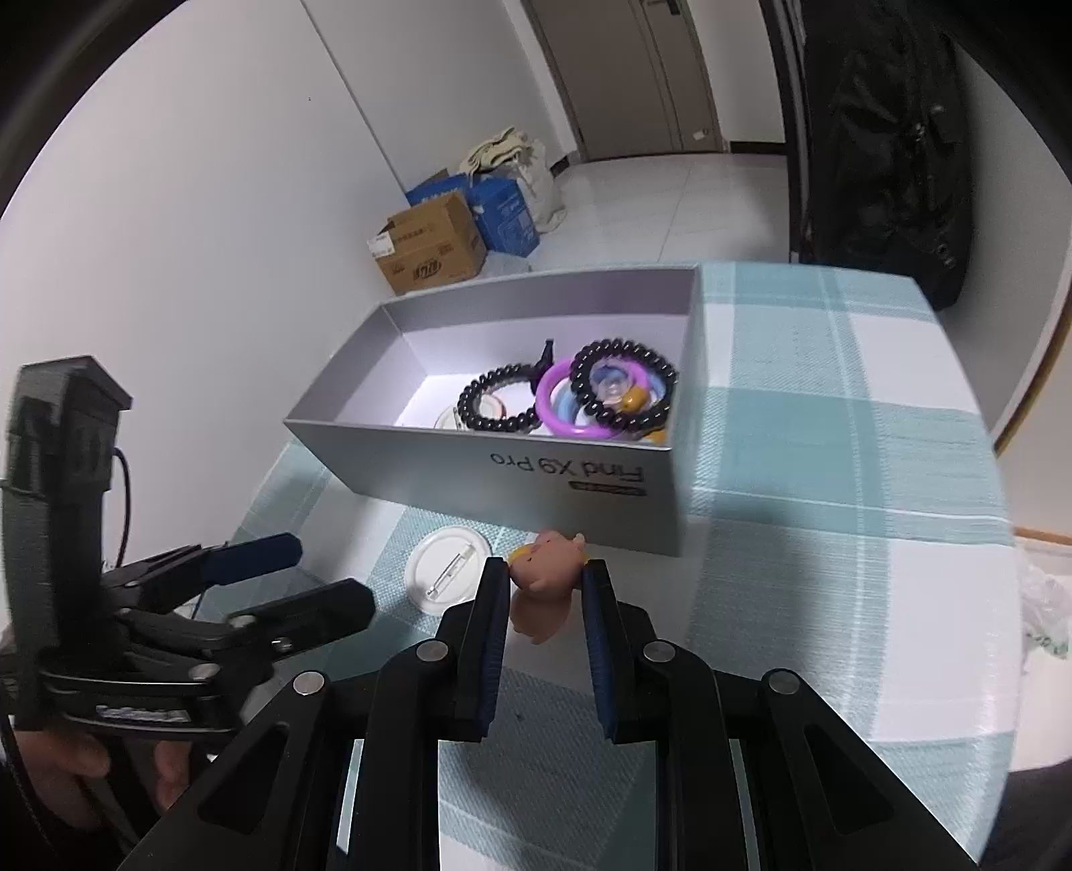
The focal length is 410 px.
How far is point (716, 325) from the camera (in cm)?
21.3
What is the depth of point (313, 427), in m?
0.163
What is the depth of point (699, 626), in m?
0.126
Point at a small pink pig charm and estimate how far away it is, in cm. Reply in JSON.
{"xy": [547, 570], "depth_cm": 11.7}
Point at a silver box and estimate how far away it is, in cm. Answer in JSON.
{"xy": [470, 463], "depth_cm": 13.5}
